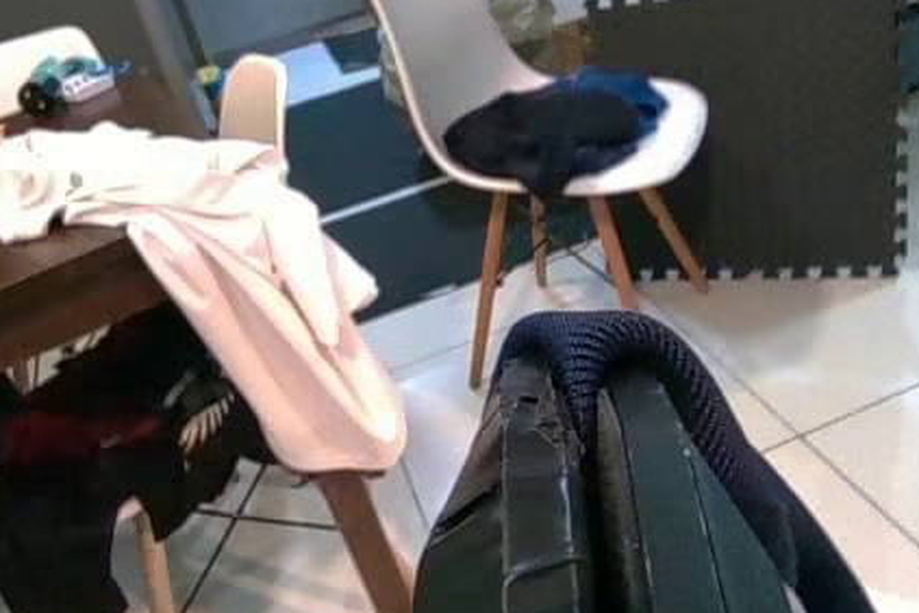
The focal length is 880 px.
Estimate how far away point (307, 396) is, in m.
0.790
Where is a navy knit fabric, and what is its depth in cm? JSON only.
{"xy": [585, 348], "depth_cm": 9.5}
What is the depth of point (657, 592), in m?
0.065
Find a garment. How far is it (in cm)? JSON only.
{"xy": [233, 242], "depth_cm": 74.2}
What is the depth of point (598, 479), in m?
0.079
